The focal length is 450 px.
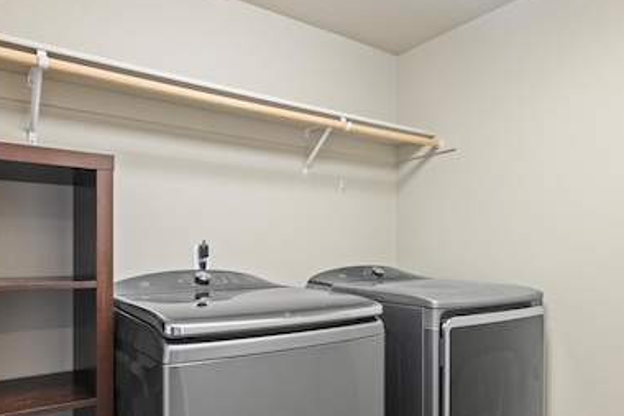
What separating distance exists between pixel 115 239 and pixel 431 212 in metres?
1.70

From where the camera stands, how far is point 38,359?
1.49 metres

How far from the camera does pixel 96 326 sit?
4.24ft

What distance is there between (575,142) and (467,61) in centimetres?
73

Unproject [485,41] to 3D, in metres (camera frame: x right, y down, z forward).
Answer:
(0.85, -0.81, 2.48)

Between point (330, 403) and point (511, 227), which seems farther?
point (511, 227)

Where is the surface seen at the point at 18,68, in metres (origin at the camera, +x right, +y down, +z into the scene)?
(-1.04, -0.49, 1.56)

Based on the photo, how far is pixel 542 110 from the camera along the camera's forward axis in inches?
87.6

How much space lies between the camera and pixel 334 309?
1369mm

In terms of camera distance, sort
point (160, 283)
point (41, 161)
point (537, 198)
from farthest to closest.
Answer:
1. point (537, 198)
2. point (160, 283)
3. point (41, 161)

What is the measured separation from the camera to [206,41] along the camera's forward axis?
2111 mm

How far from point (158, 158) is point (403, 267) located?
1.57 metres

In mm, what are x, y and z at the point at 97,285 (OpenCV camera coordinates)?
(-660, 237, 1305)

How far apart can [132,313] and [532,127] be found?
6.36 ft

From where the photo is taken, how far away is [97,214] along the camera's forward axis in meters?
1.31

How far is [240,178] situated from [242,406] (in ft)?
4.07

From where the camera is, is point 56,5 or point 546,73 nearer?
point 56,5

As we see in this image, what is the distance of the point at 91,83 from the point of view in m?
1.66

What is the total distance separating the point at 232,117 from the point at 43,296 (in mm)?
1128

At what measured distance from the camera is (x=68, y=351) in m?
1.54

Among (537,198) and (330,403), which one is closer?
(330,403)

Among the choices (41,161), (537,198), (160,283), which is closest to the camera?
(41,161)

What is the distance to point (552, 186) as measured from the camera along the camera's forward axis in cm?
215
